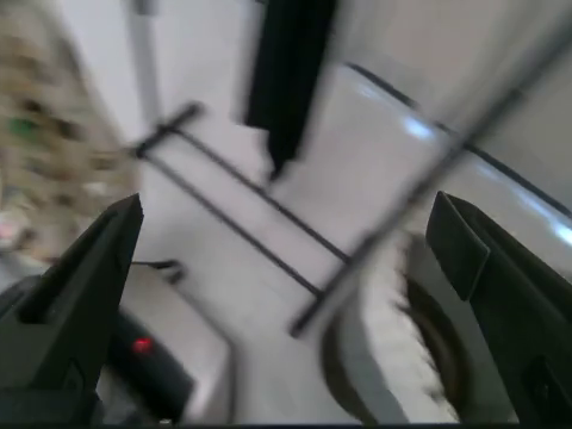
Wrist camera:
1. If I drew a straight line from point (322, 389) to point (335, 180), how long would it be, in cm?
The Euclidean distance from point (322, 389) to point (335, 180) measures 63.9 cm.
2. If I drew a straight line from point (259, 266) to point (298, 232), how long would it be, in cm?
The Euclidean distance from point (259, 266) to point (298, 232) measures 16.5 cm.
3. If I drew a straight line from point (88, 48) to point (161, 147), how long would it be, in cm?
The Euclidean distance from point (88, 48) to point (161, 147) measures 51.9 cm.
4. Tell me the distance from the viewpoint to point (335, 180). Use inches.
From where the picture was taken, point (335, 180) is about 50.9 in away.
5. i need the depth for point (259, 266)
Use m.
The depth of point (259, 266) is 1.100 m.
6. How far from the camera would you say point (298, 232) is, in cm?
Point (298, 232) has a depth from the camera of 117.6 cm.
